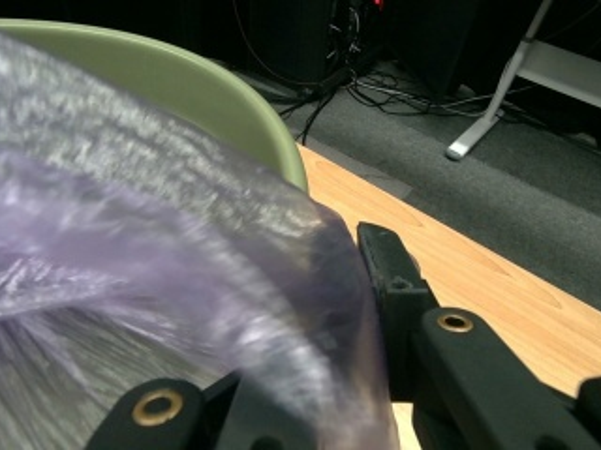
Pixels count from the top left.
In this image, the depth of the spot at pixel 79,59 is roughly 195 millimeters.
Looking at the spot at pixel 502,267 and the spot at pixel 470,19, the camera sits closer to the spot at pixel 502,267.
The spot at pixel 551,83 has a depth from the camera of 1554 millimeters.
The distance from the spot at pixel 502,267 to the spot at pixel 442,315 is 356 millimeters.
Along the optical axis, the spot at pixel 511,81 lies beyond the spot at pixel 442,315 by 1532 millimeters.
Along the camera's viewing axis, the spot at pixel 393,366 is 77 millimeters out.
